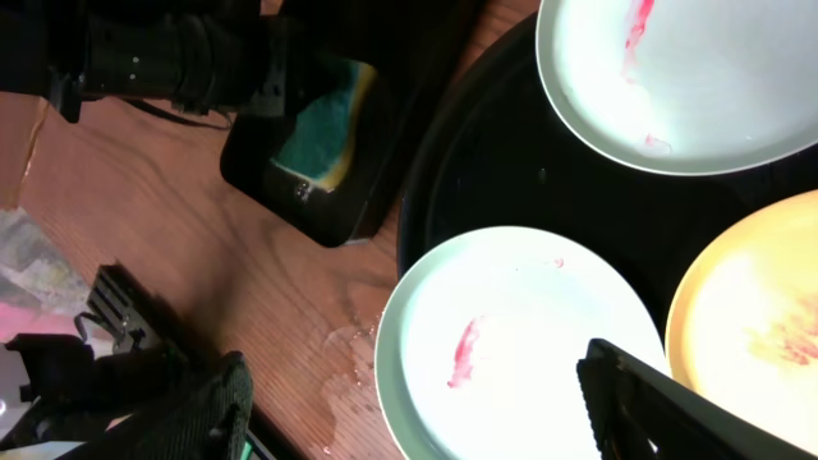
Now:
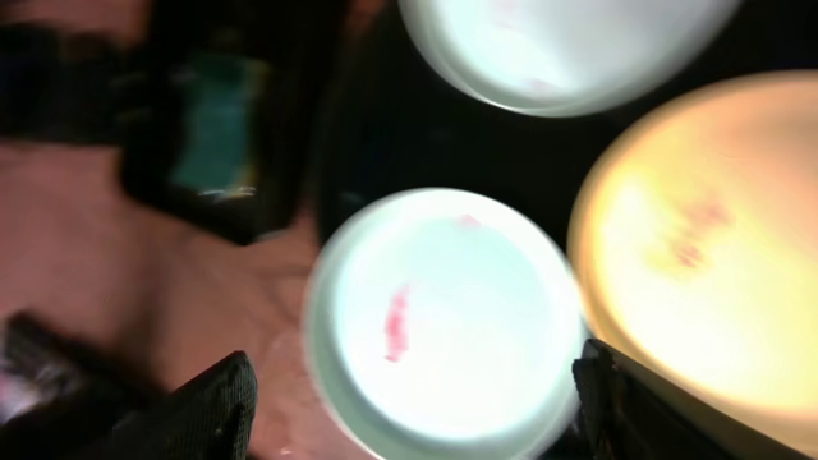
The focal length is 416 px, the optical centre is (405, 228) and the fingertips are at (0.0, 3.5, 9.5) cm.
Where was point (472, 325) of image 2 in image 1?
[542, 369]
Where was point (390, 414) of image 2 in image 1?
[440, 438]
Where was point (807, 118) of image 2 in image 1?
out of view
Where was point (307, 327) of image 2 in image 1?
[377, 338]
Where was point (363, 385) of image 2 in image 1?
[419, 404]
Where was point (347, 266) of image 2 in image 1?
[423, 285]
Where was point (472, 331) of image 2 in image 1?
[541, 375]
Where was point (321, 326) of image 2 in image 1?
[388, 340]
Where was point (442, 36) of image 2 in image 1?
[559, 79]
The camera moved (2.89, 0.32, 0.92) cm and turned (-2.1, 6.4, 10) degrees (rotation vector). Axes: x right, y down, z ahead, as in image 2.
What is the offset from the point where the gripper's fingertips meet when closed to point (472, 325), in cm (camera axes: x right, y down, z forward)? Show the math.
In image 1: (542, 369)
Lens distortion: small
Without the rotation = (542, 369) rotated by (2.1, -6.4, -10) degrees = (511, 327)
Parallax in x = 511 - 472 = 39 px
Pixels from centre = 511 - 405 = 106 px
Depth = (focal length · move right - pixels from centre · move ahead) / parallax = (416 · 2.89 - 106 · 0.92) / 39 = (1202.24 - 97.52) / 39 = 1104.72 / 39 = 28.3 cm
Right of the camera = (x - centre x) · depth / focal length = (472 - 405) · 28.3 / 416 = 4.6 cm
Down from the camera = (y - centre y) · depth / focal length = (325 - 228) · 28.3 / 416 = 6.6 cm
From the fingertips = (right, down, depth) - fingertips = (4.6, 6.6, 28.3) - (0.0, 3.5, 9.5) = (4.6, 3.1, 18.8) cm
Between the fingers? no
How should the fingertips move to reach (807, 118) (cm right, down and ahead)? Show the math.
In image 1: out of view, so can't triangulate
Depth ≈ 21.1 cm
Right of the camera ≈ 20.6 cm
Down from the camera ≈ -5.6 cm
From the fingertips = (right, down, depth) - fingertips = (20.6, -5.6, 21.1) - (0.0, 3.5, 9.5) = (20.6, -9.1, 11.6) cm
Between the fingers? no
